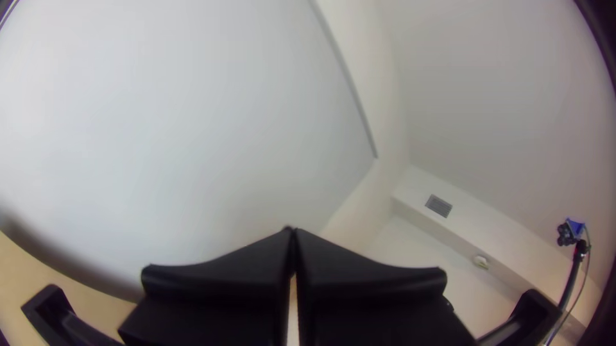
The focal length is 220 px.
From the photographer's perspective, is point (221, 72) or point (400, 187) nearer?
point (221, 72)

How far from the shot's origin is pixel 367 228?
5.642 feet

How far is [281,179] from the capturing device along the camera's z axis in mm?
933

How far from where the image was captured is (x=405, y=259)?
5.827 feet

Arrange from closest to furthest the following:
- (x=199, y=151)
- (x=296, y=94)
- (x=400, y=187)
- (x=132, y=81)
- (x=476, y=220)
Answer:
1. (x=132, y=81)
2. (x=199, y=151)
3. (x=296, y=94)
4. (x=476, y=220)
5. (x=400, y=187)

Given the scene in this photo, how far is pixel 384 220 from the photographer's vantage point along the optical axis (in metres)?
1.900

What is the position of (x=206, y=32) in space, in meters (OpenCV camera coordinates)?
(-0.253, -0.428, 0.518)

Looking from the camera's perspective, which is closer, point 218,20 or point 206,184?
point 218,20

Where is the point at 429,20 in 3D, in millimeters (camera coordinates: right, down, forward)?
(649, -741, 695)

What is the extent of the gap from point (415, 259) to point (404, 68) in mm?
1629

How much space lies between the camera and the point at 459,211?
56.21 inches

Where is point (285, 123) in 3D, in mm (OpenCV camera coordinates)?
(-27, -207, 830)

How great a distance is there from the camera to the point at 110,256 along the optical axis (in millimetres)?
572

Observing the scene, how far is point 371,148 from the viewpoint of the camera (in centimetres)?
127.1

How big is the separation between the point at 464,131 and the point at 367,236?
1.171 meters

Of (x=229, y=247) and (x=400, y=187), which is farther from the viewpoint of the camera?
(x=400, y=187)

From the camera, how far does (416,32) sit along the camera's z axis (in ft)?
2.670

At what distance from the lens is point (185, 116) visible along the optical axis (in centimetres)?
59.8

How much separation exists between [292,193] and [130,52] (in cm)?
85.3

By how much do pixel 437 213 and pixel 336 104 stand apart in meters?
1.322

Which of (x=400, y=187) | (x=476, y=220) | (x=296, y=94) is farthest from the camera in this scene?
(x=400, y=187)

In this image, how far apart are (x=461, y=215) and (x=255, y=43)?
6.092 ft

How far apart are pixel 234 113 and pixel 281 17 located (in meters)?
0.384
